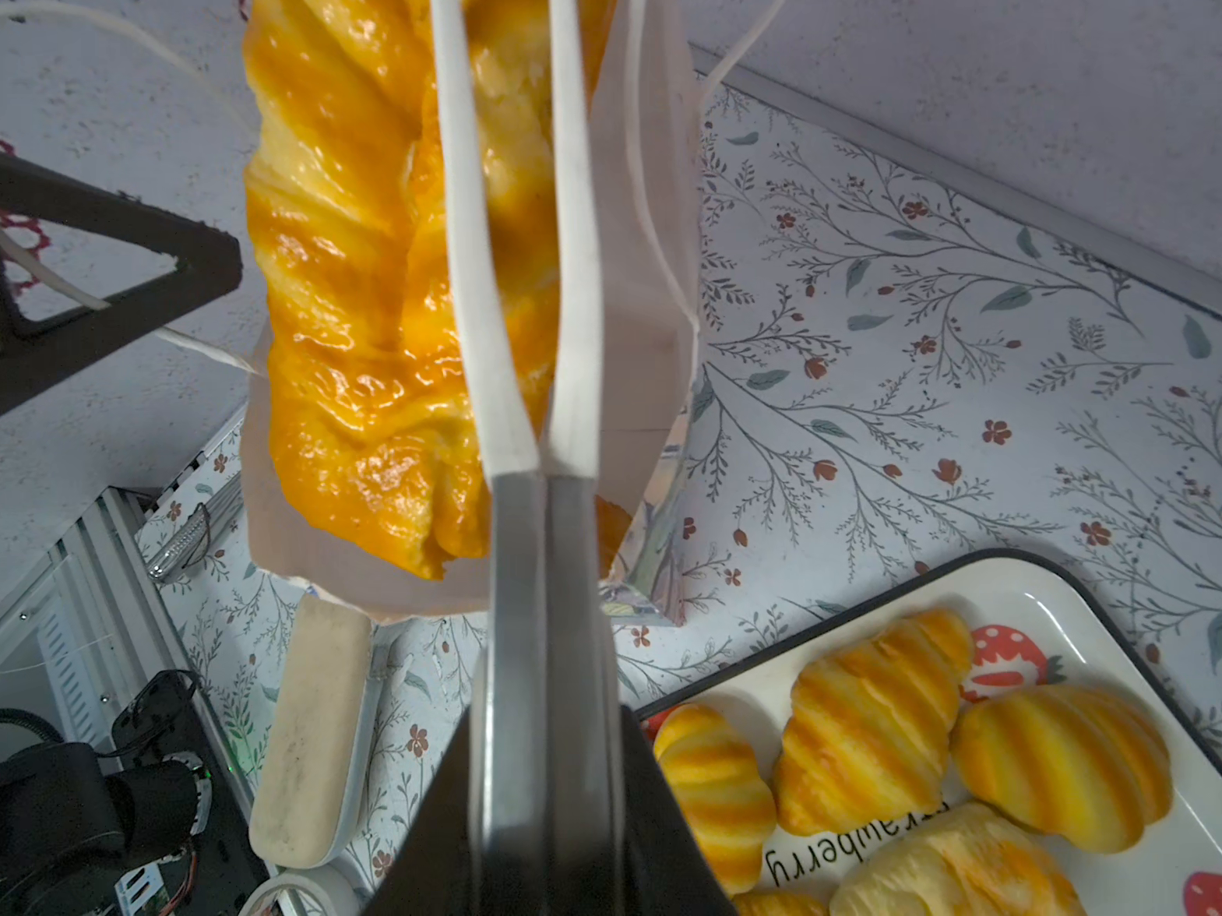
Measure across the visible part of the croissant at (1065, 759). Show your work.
Real span ≈ 7.6 cm
Edges: (1037, 829), (1095, 689)
Span in pixels = sqrt((1095 - 1037)^2 + (829 - 689)^2) = 152 px
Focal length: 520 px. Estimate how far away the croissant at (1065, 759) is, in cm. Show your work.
Depth = focal length * real span / span in pixels = 520 * 7.6 / 152 = 26.0 cm
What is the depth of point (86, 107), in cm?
37.9
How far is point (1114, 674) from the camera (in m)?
0.289
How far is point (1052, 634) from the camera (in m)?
0.306
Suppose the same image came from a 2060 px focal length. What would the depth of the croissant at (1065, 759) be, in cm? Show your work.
Depth = focal length * real span / span in pixels = 2060 * 7.6 / 152 = 103.0 cm
